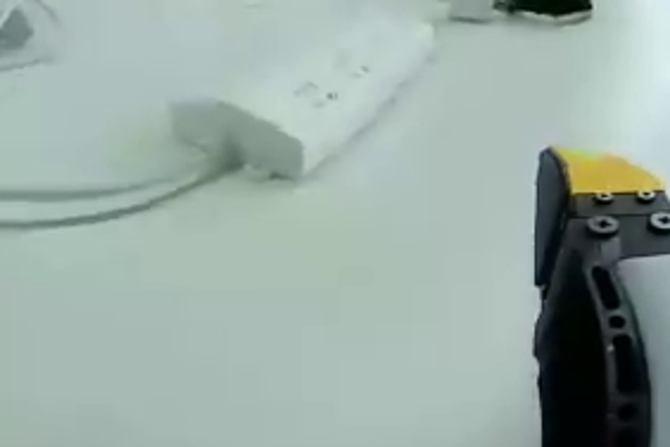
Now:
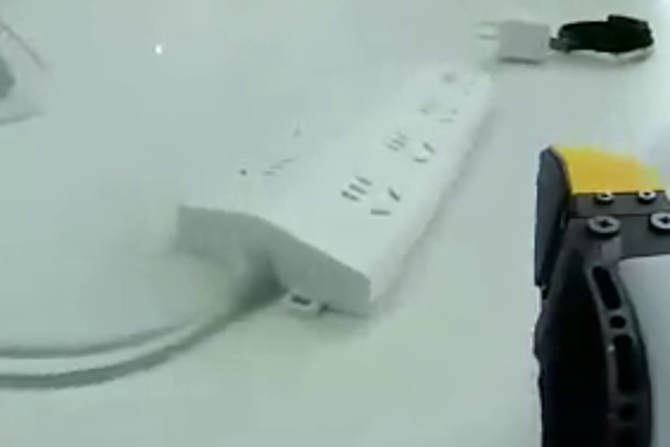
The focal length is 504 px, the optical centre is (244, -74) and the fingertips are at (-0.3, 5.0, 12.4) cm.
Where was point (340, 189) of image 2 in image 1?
[294, 89]
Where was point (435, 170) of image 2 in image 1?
[371, 83]
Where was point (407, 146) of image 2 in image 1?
[348, 65]
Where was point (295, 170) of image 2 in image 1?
[261, 78]
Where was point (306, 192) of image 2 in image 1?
[267, 91]
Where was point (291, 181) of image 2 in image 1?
[256, 84]
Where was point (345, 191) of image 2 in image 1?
[297, 91]
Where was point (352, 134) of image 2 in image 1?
[310, 57]
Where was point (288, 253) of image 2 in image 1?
[250, 130]
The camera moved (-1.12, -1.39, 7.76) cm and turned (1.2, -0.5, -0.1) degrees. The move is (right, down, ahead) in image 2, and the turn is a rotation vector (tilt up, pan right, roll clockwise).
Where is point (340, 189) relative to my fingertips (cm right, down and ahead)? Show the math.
Match in image 1: (294, 89)
Lens distortion: too large to triangulate
Depth: about 18.4 cm
Right of the camera: about 4.0 cm
Down from the camera: about 10.8 cm
Offset = (right, down, depth) - fingertips = (4.0, 10.8, 18.4) - (-0.3, 5.0, 12.4) = (4.3, 5.8, 6.0) cm
Between the fingers? no
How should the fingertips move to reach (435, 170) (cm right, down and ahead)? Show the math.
Match in image 1: (371, 83)
Lens distortion: too large to triangulate
Depth: about 20.4 cm
Right of the camera: about 9.0 cm
Down from the camera: about 11.4 cm
Offset = (right, down, depth) - fingertips = (9.0, 11.4, 20.4) - (-0.3, 5.0, 12.4) = (9.3, 6.4, 8.0) cm
Between the fingers? no
